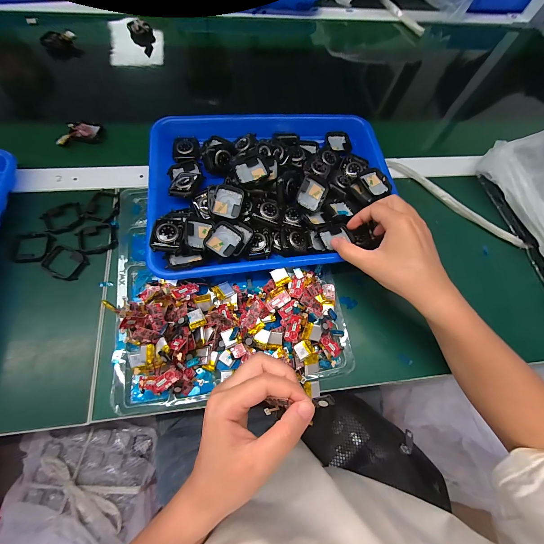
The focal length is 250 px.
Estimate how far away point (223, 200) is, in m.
0.309
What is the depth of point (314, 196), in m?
0.325
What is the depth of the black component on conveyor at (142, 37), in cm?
49.6
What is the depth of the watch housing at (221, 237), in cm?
30.0
